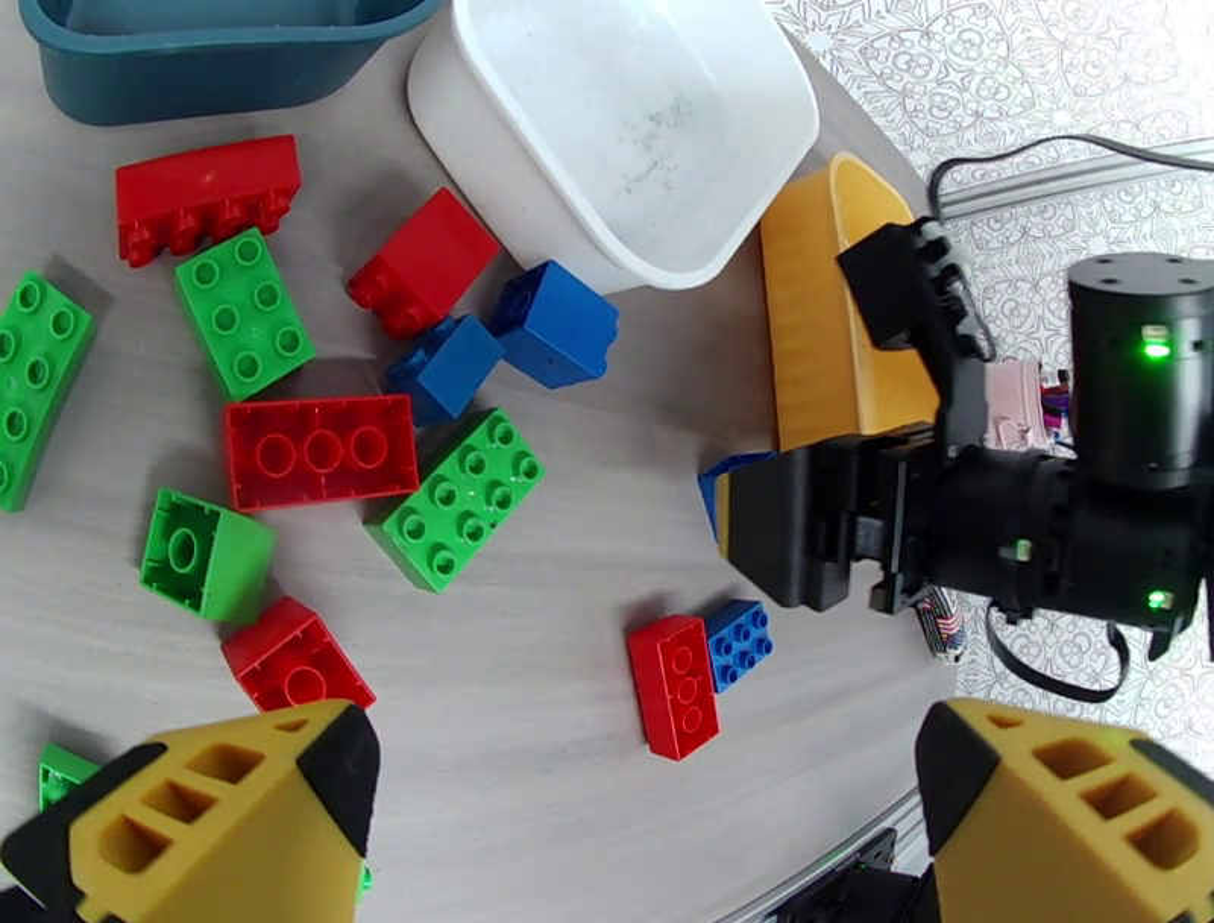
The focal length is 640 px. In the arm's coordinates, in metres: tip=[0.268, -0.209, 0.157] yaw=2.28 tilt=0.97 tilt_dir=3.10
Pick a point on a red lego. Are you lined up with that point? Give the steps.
Red lego: at (225, 190)
Going straight down, the gripper lands at: (364, 659)
Gap right in the picture ≈ -0.059 m
Gap up in the picture ≈ 0.132 m
Picture right, in the arm's axes = (cos(yaw), sin(yaw)) = (cos(2.28), sin(2.28)) = (-0.651, 0.759)
Picture up, in the arm's axes = (-sin(yaw), cos(yaw)) = (-0.759, -0.651)
Move = gap right × picture right + gap up × picture up = -0.059 × (-0.651, 0.759) + 0.132 × (-0.759, -0.651) = (-0.062, -0.131) m
Goal = tip + move = (0.268, -0.209) + (-0.062, -0.131) = (0.206, -0.340) m
Distance to move = √((-0.062)² + (-0.131)²) = 0.145 m
Lined up (within 0.02 m)? 0.145 ≥ 0.02, so no
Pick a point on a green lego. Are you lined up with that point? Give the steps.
Green lego: at (251, 331)
Going straight down, the gripper lands at: (364, 659)
Gap right in the picture ≈ -0.038 m
Gap up in the picture ≈ 0.095 m
Picture right, in the arm's axes = (cos(yaw), sin(yaw)) = (cos(2.28), sin(2.28)) = (-0.651, 0.759)
Picture up, in the arm's axes = (-sin(yaw), cos(yaw)) = (-0.759, -0.651)
Move = gap right × picture right + gap up × picture up = -0.038 × (-0.651, 0.759) + 0.095 × (-0.759, -0.651) = (-0.047, -0.091) m
Goal = tip + move = (0.268, -0.209) + (-0.047, -0.091) = (0.221, -0.300) m
Distance to move = √((-0.047)² + (-0.091)²) = 0.102 m
Lined up (within 0.02 m)? 0.102 ≥ 0.02, so no
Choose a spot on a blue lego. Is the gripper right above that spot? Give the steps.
Blue lego: at (554, 328)
Going straight down, the gripper lands at: (364, 659)
Gap right in the picture ≈ 0.071 m
Gap up in the picture ≈ 0.116 m
Picture right, in the arm's axes = (cos(yaw), sin(yaw)) = (cos(2.28), sin(2.28)) = (-0.651, 0.759)
Picture up, in the arm's axes = (-sin(yaw), cos(yaw)) = (-0.759, -0.651)
Move = gap right × picture right + gap up × picture up = 0.071 × (-0.651, 0.759) + 0.116 × (-0.759, -0.651) = (-0.134, -0.022) m
Goal = tip + move = (0.268, -0.209) + (-0.134, -0.022) = (0.134, -0.231) m
Distance to move = √((-0.134)² + (-0.022)²) = 0.136 m
Lined up (within 0.02 m)? 0.136 ≥ 0.02, so no
